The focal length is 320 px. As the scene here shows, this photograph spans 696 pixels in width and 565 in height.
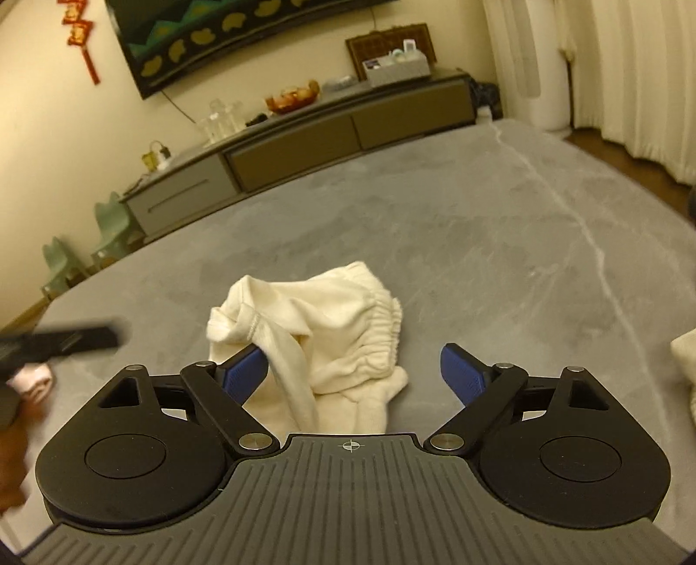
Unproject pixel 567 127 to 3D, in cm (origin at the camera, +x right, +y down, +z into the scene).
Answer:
(113.9, -82.0, 133.6)

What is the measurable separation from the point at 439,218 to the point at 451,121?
121.7 cm

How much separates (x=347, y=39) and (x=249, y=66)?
20.81 inches

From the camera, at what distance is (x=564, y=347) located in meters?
0.214

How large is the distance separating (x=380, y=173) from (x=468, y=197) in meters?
0.172

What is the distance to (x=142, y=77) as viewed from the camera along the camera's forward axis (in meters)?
1.197

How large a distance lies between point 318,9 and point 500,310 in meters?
1.637

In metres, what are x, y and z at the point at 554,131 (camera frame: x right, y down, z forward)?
(1.042, -0.780, 1.340)

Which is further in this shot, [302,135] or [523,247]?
[302,135]

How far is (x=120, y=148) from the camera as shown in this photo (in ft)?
4.852

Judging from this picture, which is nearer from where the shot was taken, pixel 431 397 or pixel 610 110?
pixel 431 397

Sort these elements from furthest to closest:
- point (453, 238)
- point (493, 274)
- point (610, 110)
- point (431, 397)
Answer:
1. point (610, 110)
2. point (453, 238)
3. point (493, 274)
4. point (431, 397)

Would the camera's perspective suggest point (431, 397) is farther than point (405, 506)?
Yes

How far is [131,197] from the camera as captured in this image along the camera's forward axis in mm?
1373

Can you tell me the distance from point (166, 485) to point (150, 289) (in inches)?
21.02

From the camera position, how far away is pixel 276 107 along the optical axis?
134.1 centimetres

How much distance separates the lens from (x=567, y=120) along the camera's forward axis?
1309 millimetres

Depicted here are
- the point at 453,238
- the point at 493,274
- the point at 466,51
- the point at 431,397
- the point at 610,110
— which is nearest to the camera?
the point at 431,397

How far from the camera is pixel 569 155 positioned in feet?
1.342

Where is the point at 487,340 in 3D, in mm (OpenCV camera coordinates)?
(107, 48, 244)

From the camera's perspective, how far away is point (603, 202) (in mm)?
312

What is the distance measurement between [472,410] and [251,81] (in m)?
1.834

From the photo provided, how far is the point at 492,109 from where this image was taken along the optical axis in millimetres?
1489
